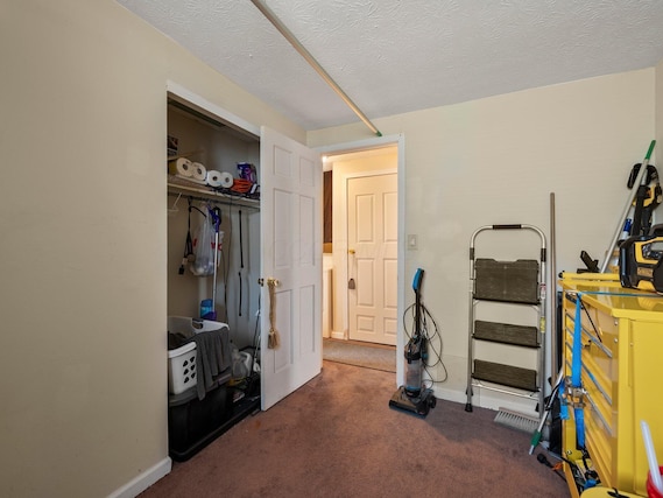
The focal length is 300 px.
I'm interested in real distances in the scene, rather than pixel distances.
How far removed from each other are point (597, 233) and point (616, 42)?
1102 millimetres

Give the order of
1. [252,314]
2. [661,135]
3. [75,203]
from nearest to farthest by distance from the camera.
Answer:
[75,203] → [661,135] → [252,314]

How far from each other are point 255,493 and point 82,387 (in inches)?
37.0

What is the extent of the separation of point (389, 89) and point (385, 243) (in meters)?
1.92

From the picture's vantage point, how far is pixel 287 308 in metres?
2.43

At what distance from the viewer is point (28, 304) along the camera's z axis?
1170 millimetres

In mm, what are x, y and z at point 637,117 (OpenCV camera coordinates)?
(1942, -834, 1799)

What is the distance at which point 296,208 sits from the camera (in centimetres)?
247

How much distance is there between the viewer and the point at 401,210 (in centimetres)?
249

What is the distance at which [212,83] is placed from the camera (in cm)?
194

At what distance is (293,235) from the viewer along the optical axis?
2.45 metres

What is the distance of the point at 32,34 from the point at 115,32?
0.35 m

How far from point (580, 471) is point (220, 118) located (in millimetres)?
2724

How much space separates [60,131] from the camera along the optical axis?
1.24m

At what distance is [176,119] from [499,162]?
2570 mm

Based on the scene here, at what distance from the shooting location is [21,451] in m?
1.15

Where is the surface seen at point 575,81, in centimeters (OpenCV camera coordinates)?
(164, -113, 192)

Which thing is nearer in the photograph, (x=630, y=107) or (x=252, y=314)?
(x=630, y=107)

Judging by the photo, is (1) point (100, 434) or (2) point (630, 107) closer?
(1) point (100, 434)

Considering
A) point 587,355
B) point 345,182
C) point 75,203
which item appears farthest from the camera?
point 345,182

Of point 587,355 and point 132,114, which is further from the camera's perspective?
point 132,114

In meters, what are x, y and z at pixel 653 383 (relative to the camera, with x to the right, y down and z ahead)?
(0.80, 0.33, 0.70)

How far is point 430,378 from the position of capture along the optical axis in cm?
245
